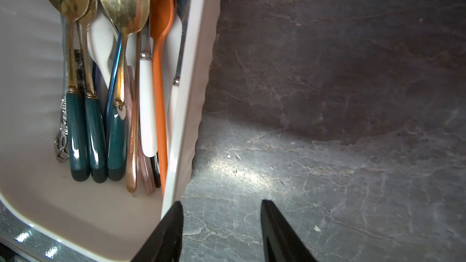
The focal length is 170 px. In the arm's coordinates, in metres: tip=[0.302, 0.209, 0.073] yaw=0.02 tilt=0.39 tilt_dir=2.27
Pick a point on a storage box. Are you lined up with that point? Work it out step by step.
Storage box: pixel (19, 70)
Going straight down, the gripper lands at: (240, 163)
Error right in the image: about -0.190 m
Error up in the image: about 0.076 m
Image right, in the arm's axes = (cos(yaw), sin(yaw)) = (cos(0.02), sin(0.02)) = (1.000, 0.020)
Image up, in the arm's axes = (-sin(yaw), cos(yaw)) = (-0.020, 1.000)
Move = error right * image right + error up * image up = -0.190 * (1.000, 0.020) + 0.076 * (-0.020, 1.000) = (-0.192, 0.072) m
Target = tip + move = (0.302, 0.209) + (-0.192, 0.072) = (0.110, 0.281) m
Distance to move = sqrt((-0.192)^2 + 0.072^2) = 0.205 m
Lined up (within 0.02 m)? 0.205 >= 0.02, so no
